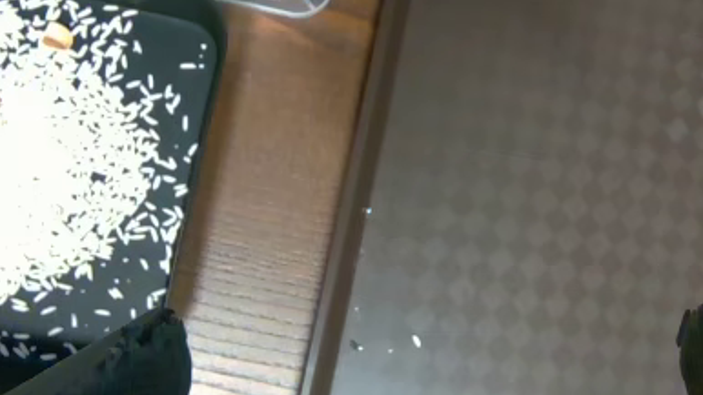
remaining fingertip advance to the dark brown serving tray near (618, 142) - 220 mm
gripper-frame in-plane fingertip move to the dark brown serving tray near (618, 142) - Right: 104 mm, then down: 79 mm
